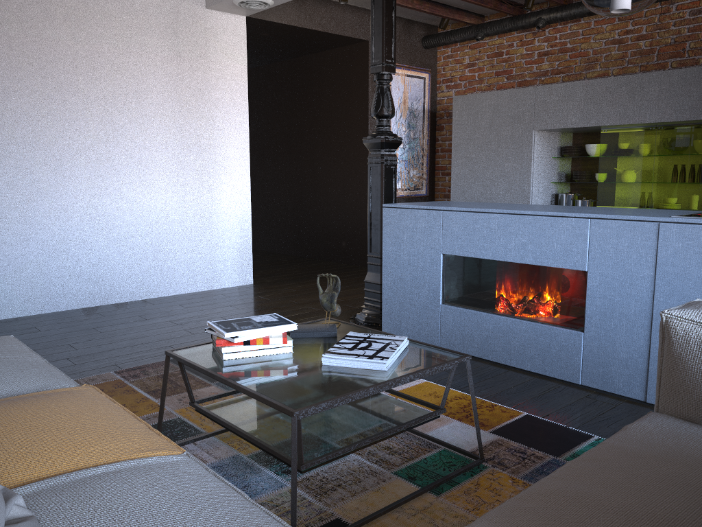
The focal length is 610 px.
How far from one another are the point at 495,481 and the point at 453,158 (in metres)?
4.62

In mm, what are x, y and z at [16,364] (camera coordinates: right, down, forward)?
(-1166, 339, 2120)

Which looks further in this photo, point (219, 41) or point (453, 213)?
point (219, 41)

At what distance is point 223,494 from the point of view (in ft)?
4.11

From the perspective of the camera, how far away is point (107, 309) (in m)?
4.70

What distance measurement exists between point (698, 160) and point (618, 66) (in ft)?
4.25

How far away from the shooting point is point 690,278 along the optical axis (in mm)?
2528

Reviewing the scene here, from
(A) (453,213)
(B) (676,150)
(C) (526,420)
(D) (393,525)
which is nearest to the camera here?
(D) (393,525)

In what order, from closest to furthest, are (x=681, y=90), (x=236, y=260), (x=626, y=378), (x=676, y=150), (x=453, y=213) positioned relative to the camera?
(x=626, y=378), (x=453, y=213), (x=681, y=90), (x=676, y=150), (x=236, y=260)

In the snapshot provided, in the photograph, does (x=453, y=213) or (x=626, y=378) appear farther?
(x=453, y=213)

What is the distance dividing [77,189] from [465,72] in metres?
4.37

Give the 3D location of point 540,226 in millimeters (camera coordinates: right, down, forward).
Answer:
(941, -205, 3018)

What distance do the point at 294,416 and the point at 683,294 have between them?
6.03ft

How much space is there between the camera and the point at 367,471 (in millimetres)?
2101

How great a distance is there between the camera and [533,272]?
3.10 metres

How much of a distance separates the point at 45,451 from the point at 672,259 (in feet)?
7.93

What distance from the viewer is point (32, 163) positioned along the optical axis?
4.39m

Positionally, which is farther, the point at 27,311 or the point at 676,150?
the point at 676,150

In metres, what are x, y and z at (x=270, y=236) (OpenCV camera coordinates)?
(-1.08, -0.42, 8.14)

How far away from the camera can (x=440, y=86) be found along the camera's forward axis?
7149 mm

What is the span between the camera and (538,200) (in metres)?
5.71

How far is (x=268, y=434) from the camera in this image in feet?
6.42

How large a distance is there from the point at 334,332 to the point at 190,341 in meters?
1.74
